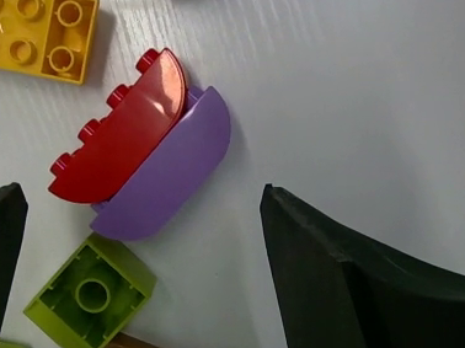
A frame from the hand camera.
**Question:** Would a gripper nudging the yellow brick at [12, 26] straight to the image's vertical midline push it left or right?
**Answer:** right

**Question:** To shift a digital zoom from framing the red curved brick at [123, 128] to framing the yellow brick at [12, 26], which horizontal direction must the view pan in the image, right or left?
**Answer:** left

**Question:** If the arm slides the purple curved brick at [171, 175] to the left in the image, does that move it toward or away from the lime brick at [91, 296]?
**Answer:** toward

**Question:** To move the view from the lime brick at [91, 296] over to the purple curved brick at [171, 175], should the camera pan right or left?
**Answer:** right

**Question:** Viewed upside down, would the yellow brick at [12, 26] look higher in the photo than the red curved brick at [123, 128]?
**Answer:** no

